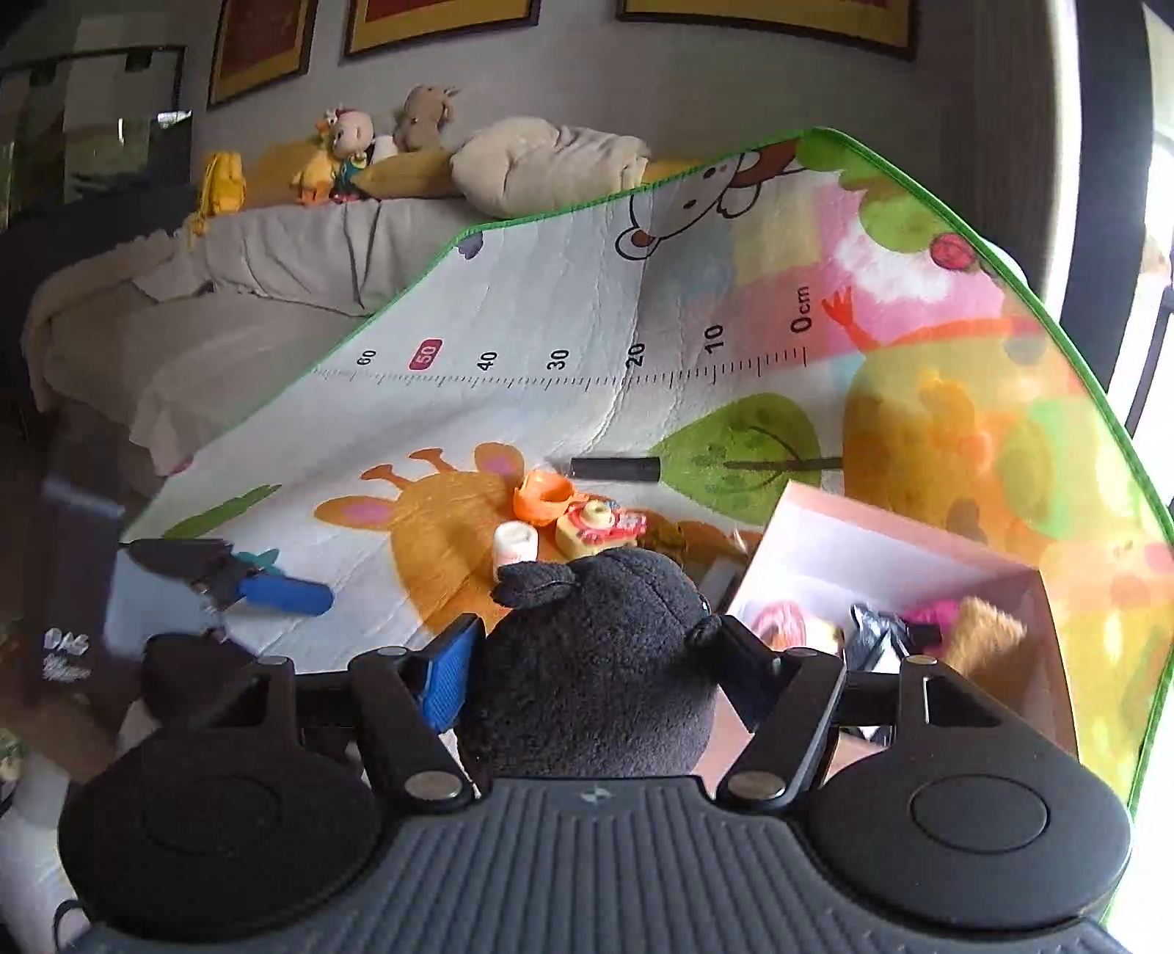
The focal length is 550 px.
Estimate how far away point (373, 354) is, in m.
0.740
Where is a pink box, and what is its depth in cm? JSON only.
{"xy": [829, 551], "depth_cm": 34.9}
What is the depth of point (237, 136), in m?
1.431
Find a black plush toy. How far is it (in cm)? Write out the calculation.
Pixel: (588, 680)
Edges: (471, 671), (698, 659)
Apparent size = sqrt((698 - 471)**2 + (671 - 659)**2) = 227 px
Real size ~ 5.1 cm
Distance = focal length * real size / apparent size = 550 * 5.1 / 227 = 12.4 cm
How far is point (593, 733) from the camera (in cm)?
11.1
